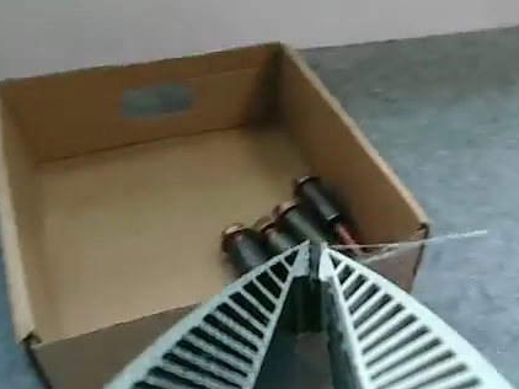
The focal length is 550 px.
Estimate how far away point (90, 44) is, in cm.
41.0
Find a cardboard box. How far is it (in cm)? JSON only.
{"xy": [124, 166], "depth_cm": 35.3}
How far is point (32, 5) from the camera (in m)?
0.377
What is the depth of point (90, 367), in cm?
21.0
